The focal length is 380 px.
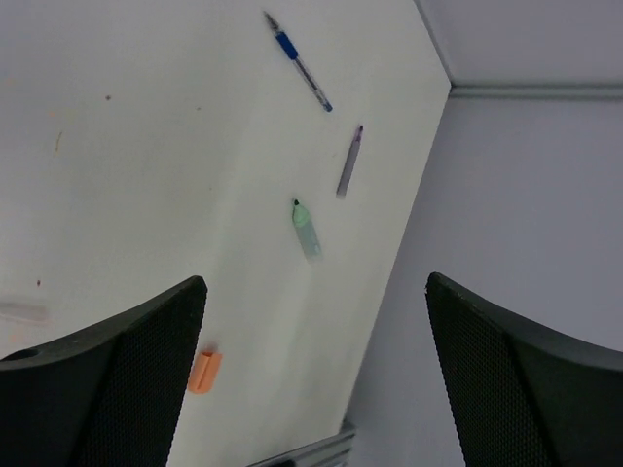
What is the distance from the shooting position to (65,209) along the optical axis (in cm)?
26.1

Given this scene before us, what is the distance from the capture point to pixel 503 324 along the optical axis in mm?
92

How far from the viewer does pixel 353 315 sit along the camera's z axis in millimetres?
645

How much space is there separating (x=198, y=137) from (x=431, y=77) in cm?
49.6

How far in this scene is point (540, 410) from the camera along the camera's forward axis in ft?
0.232

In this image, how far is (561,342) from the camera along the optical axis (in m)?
0.080

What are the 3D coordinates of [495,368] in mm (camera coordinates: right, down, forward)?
(42, 31, 89)

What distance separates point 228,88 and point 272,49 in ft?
0.222

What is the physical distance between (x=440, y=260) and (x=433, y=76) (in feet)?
1.114

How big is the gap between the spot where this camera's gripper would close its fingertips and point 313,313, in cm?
40.5

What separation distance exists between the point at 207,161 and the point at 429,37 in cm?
48.4

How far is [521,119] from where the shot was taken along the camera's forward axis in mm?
726

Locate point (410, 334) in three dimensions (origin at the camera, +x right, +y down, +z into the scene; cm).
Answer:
(18.0, 19.1, 73.5)

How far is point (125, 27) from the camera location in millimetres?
264

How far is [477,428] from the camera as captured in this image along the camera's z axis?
100 millimetres

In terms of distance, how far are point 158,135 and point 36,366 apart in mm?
267

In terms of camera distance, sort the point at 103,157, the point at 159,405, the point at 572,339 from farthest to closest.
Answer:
the point at 103,157
the point at 159,405
the point at 572,339

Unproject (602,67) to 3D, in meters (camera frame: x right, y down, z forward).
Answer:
(0.462, -0.271, 0.611)

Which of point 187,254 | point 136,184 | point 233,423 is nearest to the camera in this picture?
point 136,184

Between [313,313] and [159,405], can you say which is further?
[313,313]

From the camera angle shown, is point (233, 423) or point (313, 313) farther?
point (313, 313)

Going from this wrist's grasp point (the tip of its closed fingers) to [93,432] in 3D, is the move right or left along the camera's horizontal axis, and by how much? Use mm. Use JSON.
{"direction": "left", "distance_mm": 43}

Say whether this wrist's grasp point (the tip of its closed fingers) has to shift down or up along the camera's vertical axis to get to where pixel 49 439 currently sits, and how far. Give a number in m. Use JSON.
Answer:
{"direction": "down", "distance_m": 0.017}

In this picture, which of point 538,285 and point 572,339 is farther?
point 538,285

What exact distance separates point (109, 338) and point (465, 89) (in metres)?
0.844

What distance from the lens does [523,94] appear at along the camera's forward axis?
2.379 ft

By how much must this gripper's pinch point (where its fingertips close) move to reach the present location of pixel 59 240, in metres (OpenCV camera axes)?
(-0.177, -0.015, 0.113)
